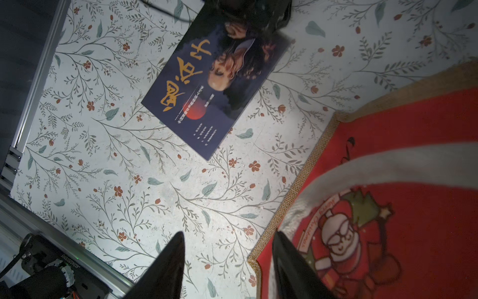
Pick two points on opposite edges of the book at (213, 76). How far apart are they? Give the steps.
True span ≈ 15.6 cm
Edges: (175, 49), (249, 101)
Apparent span = √((249 − 175)² + (101 − 49)²) = 90 px
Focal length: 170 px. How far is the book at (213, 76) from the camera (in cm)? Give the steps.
Distance = focal length × true span / apparent span = 170 × 15.6 / 90 = 29.5 cm
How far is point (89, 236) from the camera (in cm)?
31.7
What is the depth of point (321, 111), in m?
0.25
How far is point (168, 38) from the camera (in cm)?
29.5
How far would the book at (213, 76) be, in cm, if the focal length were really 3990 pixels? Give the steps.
Distance = focal length × true span / apparent span = 3990 × 15.6 / 90 = 691.6 cm
